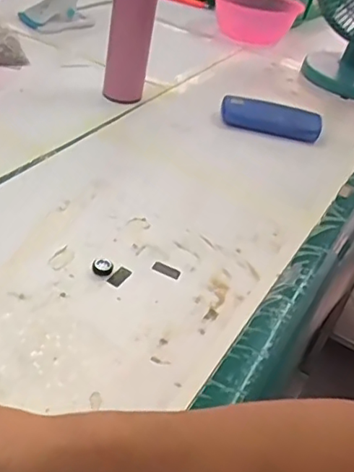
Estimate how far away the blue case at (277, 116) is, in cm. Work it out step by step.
Opposite edges: (221, 108), (321, 129)
Physical span ≈ 15.8 cm
Span in the image = √((321 − 221)² + (129 − 108)²) = 102 px
Focal length ≈ 560 px
Depth = focal length × physical span / span in the image = 560 × 15.8 / 102 = 86.7 cm
